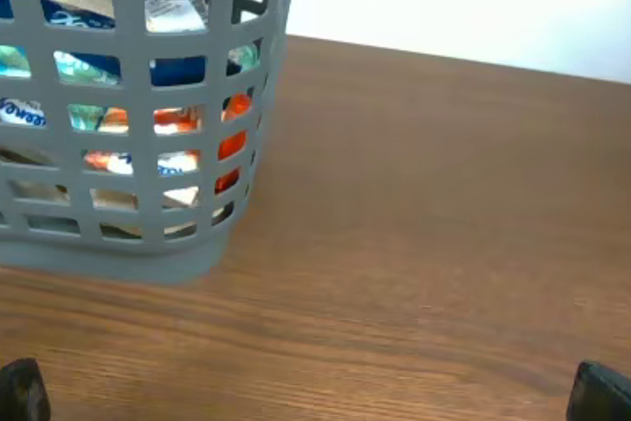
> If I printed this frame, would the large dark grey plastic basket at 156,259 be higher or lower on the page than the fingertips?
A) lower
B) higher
B) higher
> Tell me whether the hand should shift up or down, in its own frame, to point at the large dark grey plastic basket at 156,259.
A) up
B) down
B) down
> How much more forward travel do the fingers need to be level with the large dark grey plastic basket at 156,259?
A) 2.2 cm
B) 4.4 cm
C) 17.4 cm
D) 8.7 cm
C) 17.4 cm
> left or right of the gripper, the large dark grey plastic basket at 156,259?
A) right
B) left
B) left
